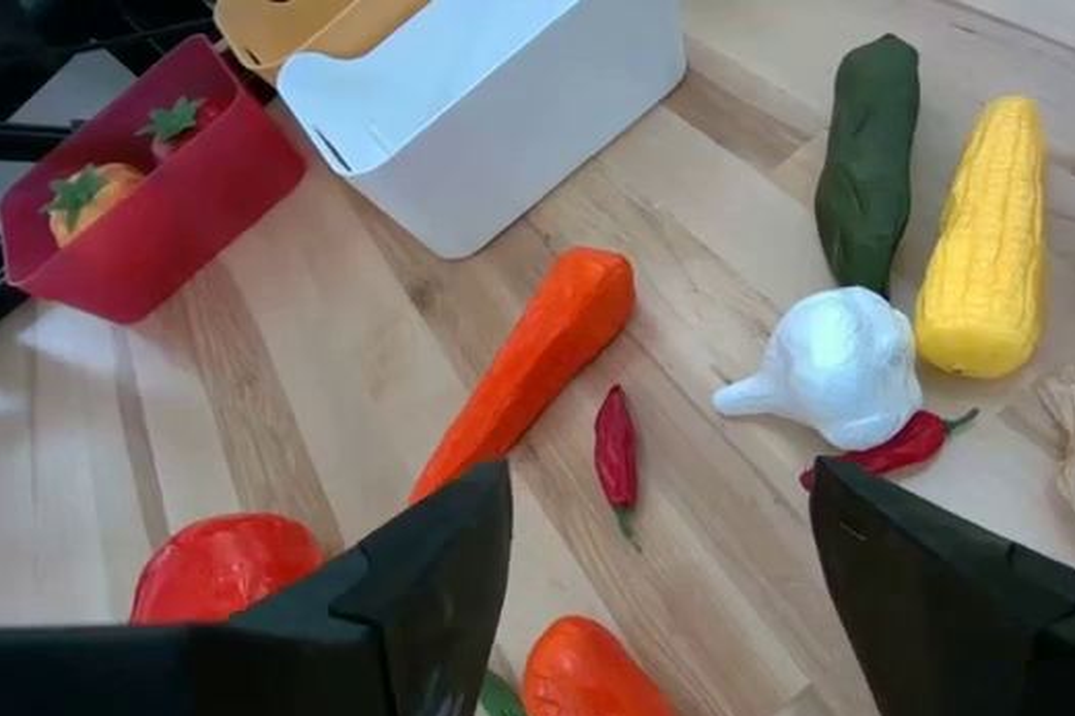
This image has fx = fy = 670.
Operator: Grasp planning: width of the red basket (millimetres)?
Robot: 183 mm
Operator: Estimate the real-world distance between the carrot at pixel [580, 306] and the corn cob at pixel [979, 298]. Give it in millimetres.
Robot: 150 mm
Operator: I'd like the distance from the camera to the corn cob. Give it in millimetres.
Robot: 223 mm
